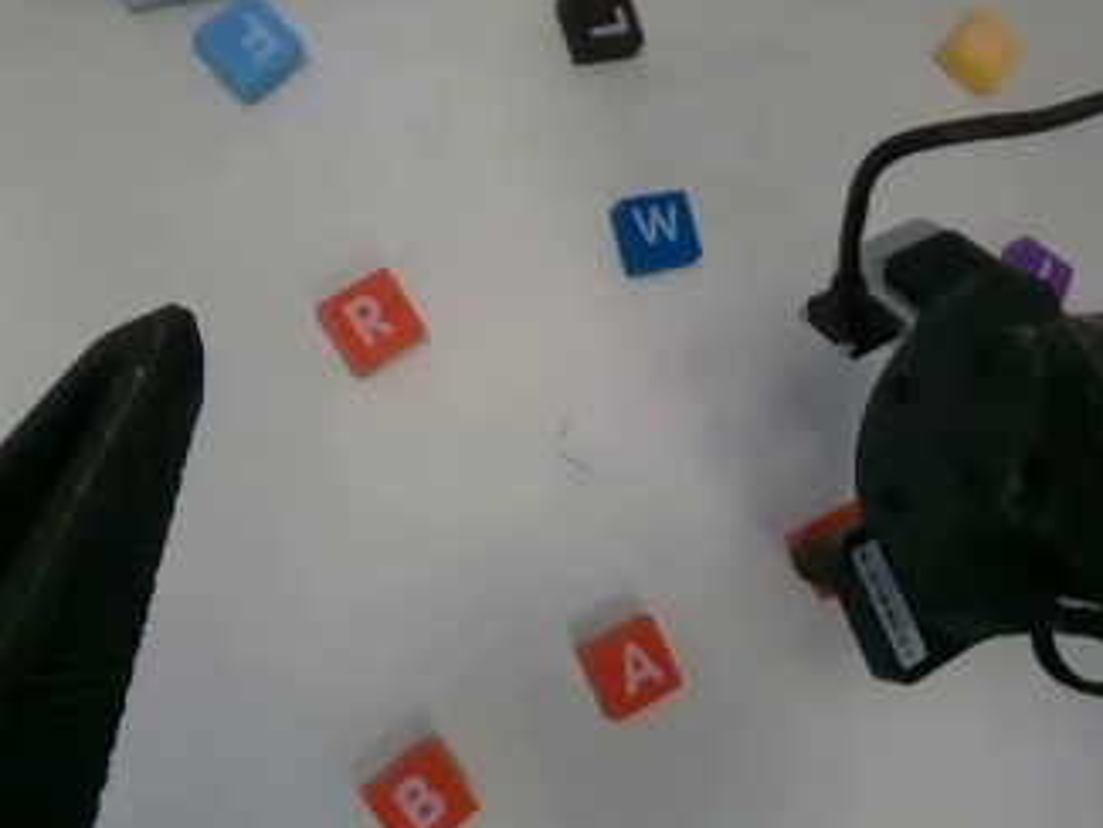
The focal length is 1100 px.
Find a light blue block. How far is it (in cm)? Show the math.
Pixel: (246, 42)
Edge pixels: (219, 11), (280, 84)
Apparent span = √((280 − 219)² + (84 − 11)²) = 95 px
Real span ≈ 3.5 cm
Distance from the camera = focal length × real span ÷ apparent span = 1100 × 3.5 ÷ 95 = 40.5 cm
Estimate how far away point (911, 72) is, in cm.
52.6
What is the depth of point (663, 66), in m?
0.485
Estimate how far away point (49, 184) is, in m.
0.396
